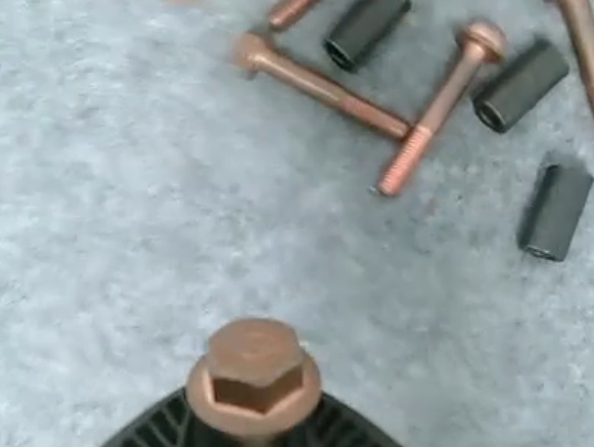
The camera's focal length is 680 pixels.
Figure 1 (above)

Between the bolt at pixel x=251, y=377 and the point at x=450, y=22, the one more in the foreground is the bolt at pixel x=251, y=377.
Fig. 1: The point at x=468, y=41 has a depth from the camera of 27 cm.
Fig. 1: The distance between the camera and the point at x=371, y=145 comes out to 28 cm.
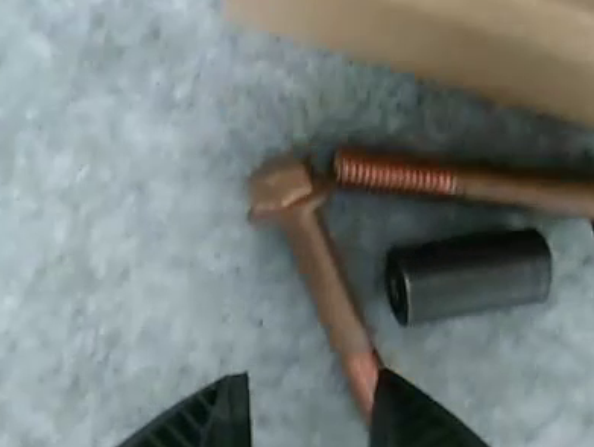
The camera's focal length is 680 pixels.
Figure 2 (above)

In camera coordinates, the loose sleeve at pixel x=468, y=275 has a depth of 15 cm.
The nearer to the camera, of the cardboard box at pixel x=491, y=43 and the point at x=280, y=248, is the cardboard box at pixel x=491, y=43.
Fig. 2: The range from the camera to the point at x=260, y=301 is 16 cm.
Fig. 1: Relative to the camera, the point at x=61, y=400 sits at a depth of 28 cm.
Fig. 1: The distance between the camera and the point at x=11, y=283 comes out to 28 cm.
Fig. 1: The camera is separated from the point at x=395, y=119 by 28 cm.
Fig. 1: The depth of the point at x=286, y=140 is 28 cm.
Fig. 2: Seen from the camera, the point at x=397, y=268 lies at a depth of 15 cm.
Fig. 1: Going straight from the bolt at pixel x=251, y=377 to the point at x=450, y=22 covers 22 cm.
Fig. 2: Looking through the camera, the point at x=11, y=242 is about 15 cm away.
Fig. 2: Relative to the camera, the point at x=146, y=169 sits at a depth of 15 cm.
